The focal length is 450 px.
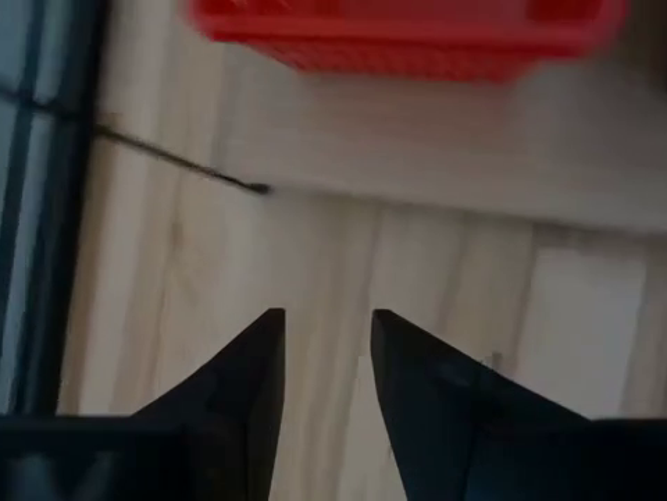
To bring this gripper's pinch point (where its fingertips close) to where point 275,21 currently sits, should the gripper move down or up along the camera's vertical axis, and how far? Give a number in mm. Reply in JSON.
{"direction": "up", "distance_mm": 89}

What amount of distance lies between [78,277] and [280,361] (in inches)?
9.20

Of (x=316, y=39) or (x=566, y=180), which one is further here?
(x=566, y=180)

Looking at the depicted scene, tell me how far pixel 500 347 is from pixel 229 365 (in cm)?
16.8

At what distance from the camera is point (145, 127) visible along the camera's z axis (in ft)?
0.845

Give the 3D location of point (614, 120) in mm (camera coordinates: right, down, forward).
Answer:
(98, -45, 165)

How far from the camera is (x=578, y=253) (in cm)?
20.4

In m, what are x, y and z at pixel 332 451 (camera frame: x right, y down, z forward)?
(-0.001, 0.101, 0.226)

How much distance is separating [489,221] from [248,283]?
124 millimetres

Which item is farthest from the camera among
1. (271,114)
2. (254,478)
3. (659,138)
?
(271,114)

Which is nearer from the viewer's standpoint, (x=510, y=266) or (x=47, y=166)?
(x=510, y=266)

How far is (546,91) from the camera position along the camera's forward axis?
0.560 ft

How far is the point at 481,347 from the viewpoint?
212 millimetres

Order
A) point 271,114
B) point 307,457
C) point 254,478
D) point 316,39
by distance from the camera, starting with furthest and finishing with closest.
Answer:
point 307,457 > point 271,114 > point 316,39 > point 254,478

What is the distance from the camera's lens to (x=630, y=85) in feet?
0.540

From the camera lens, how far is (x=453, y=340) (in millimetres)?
215

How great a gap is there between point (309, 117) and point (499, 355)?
13.6 cm

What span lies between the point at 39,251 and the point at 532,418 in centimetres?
27.7

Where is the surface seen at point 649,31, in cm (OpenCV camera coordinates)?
(10.8, -7.5, 16.4)

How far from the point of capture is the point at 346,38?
0.132 metres

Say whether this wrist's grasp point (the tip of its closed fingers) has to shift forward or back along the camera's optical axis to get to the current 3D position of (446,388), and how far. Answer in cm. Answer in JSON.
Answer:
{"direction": "back", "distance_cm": 4.1}

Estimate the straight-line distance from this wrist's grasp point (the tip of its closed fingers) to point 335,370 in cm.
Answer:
12.4

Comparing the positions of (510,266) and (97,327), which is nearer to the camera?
(510,266)

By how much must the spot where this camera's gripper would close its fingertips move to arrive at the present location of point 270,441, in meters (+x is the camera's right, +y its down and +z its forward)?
(-0.012, 0.013, -0.032)

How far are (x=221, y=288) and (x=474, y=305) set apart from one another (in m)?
0.130

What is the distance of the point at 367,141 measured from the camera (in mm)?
185

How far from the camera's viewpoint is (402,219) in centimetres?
22.2
